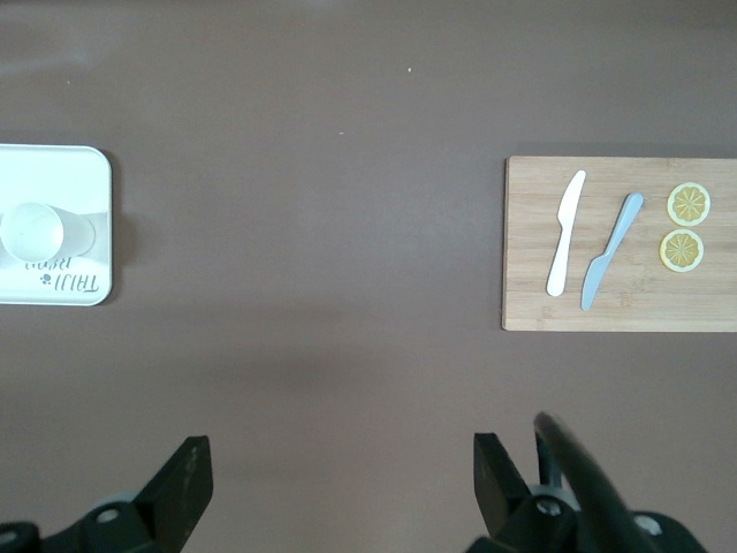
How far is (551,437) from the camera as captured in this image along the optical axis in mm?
117

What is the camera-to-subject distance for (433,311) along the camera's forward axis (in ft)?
2.075

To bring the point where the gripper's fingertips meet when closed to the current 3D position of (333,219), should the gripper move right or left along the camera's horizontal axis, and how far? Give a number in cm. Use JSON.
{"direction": "left", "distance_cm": 4.2}

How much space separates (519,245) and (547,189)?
86mm

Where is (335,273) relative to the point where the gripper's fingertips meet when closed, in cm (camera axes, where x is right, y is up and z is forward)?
(-3.9, 6.6, 46.6)

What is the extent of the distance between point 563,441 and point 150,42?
0.713 metres

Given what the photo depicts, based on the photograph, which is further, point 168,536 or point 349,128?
point 349,128

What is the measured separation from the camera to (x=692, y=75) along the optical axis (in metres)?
0.611

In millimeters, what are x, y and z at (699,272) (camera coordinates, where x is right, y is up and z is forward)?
(458, 8, 615)

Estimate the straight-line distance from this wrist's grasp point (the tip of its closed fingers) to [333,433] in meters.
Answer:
0.510

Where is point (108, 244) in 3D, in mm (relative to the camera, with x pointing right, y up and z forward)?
(-370, 47, 623)

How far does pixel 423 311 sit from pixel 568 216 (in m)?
0.239

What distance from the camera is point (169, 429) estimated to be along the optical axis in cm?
64.5

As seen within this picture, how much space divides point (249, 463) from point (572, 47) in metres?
0.746

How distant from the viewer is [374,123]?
61.6cm

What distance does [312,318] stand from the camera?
633 mm

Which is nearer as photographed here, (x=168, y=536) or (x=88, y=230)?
(x=168, y=536)

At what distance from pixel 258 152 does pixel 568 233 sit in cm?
44.3

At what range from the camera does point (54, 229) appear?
2.022 ft

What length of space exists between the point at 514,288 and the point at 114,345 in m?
0.574

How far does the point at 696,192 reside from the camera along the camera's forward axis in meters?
0.609

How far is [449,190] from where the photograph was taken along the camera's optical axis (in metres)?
0.622

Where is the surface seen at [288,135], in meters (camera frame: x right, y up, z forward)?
(-0.115, 0.198, 0.617)

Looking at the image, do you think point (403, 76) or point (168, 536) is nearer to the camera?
point (168, 536)

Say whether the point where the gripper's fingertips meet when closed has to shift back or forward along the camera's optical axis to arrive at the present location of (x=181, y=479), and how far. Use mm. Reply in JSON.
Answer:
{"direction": "back", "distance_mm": 39}
